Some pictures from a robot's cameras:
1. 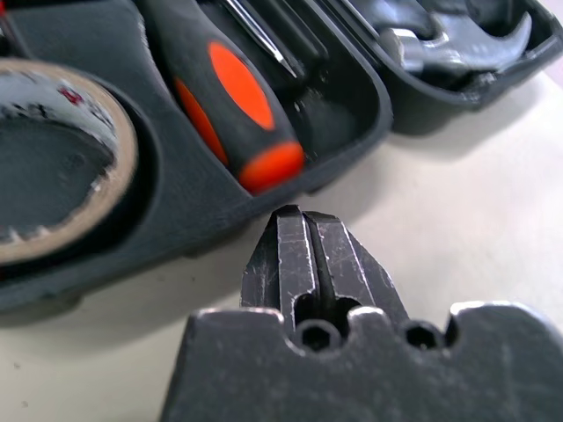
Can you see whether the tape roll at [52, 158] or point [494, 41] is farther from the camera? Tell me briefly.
Point [494, 41] is farther.

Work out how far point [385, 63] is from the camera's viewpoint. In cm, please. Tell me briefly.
Around 12.0 cm.

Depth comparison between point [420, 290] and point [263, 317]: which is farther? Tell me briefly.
point [420, 290]

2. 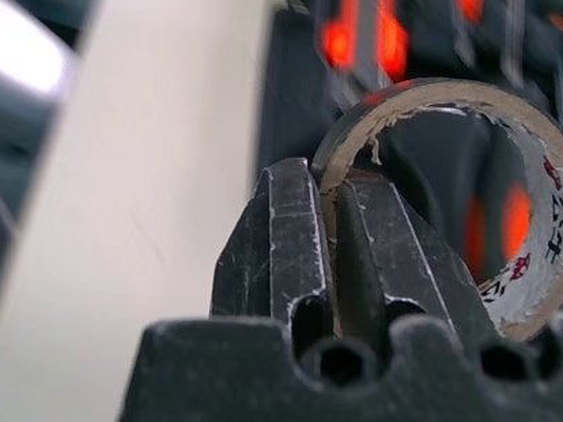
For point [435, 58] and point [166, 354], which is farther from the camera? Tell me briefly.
Looks like point [435, 58].

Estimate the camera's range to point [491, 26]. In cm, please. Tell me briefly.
Estimated at 20.3 cm.

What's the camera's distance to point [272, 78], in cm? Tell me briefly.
18.2 cm or so.

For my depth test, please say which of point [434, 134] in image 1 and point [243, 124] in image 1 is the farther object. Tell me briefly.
That's point [434, 134] in image 1.

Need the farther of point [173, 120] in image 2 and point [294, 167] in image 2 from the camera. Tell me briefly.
Point [173, 120] in image 2 lies farther out.

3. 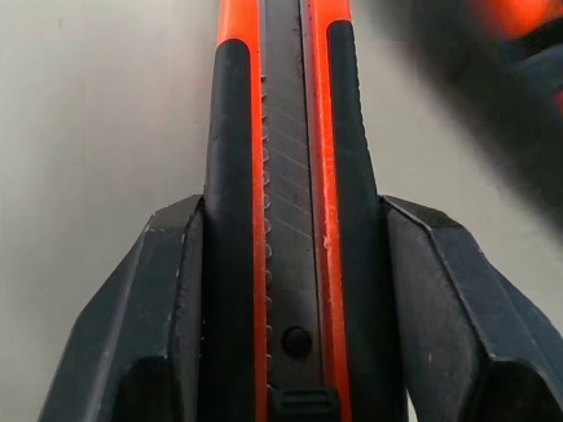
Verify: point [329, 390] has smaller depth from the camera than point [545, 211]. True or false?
True.

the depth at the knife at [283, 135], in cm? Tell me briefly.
It's 9.4 cm away.

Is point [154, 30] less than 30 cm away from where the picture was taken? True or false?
True.

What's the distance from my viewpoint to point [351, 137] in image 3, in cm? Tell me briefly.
9.2 cm or so.

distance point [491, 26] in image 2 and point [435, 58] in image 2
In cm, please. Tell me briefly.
Straight line: 2.7 cm.

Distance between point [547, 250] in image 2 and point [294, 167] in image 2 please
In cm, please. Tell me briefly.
That's roughly 5.7 cm.

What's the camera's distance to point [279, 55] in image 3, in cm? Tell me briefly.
Looks like 10.1 cm.

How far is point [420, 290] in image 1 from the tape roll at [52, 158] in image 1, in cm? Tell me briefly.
The distance is about 11.8 cm.

